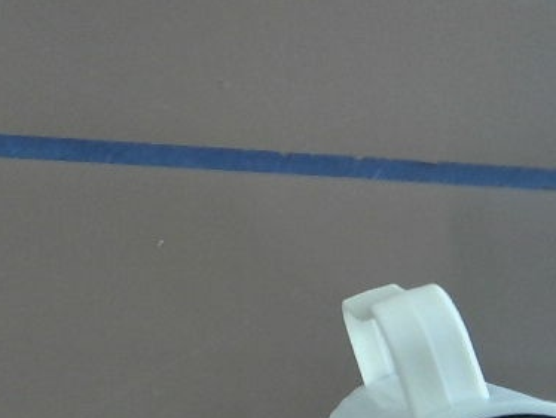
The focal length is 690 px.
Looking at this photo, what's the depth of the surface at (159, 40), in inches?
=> 12.1 in or so.
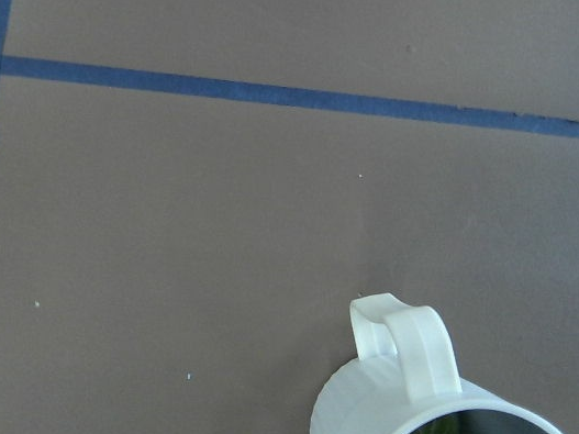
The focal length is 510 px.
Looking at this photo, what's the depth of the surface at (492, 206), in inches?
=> 10.5 in or so.
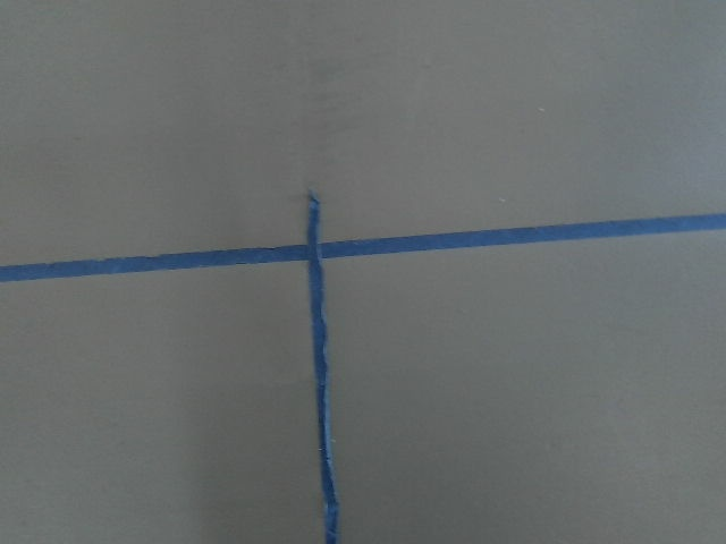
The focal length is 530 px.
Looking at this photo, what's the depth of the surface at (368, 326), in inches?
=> 13.2 in or so.
